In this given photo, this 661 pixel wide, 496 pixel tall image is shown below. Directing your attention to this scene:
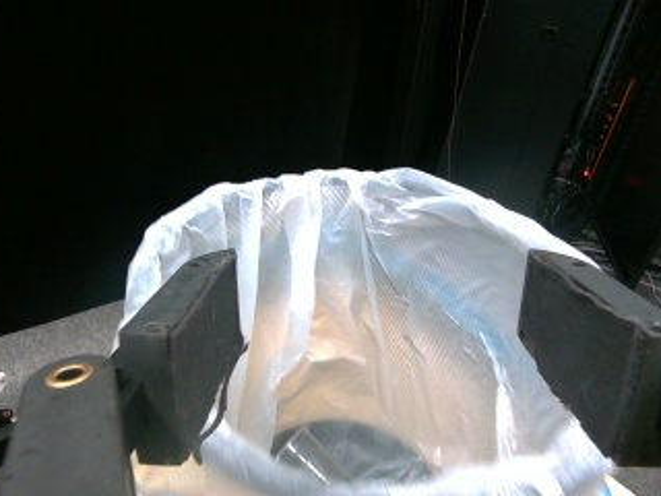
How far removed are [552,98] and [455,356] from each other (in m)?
1.390

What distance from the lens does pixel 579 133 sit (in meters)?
1.826

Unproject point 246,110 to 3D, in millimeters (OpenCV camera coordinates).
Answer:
(-214, -353, 1157)

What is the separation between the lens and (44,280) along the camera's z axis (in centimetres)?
106.8

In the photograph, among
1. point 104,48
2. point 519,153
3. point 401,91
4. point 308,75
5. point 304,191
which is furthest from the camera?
point 519,153

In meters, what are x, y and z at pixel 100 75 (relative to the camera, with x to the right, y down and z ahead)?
(-0.478, -0.358, 0.935)

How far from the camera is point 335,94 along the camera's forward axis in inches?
50.92

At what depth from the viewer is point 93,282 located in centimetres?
114.0

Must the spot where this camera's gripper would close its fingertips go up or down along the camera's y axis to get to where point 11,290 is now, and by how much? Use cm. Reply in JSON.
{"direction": "down", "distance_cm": 8.9}

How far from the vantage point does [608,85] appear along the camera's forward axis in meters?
1.716

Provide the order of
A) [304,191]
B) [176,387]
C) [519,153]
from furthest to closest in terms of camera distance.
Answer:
1. [519,153]
2. [304,191]
3. [176,387]

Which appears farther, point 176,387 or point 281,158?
point 281,158

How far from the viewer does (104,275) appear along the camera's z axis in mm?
1150

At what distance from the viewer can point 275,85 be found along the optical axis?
117.5 centimetres

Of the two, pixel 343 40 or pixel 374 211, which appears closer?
pixel 374 211

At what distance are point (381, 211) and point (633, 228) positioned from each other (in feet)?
5.597

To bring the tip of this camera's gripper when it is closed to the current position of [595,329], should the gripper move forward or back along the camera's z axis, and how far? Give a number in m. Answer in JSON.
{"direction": "back", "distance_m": 0.037}

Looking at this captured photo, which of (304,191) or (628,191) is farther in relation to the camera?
(628,191)

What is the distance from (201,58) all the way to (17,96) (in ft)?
1.236

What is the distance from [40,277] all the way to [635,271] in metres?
1.831

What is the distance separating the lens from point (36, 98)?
891mm

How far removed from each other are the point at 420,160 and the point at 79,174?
1.115 m

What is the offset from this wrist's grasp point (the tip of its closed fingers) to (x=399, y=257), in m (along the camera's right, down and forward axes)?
(0.038, -0.002, 0.208)

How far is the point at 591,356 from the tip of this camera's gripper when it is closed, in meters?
0.050

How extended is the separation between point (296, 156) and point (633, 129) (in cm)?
136.6

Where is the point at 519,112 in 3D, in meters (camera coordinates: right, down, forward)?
(0.632, -0.452, 1.480)

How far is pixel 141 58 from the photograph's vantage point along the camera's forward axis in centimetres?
96.5
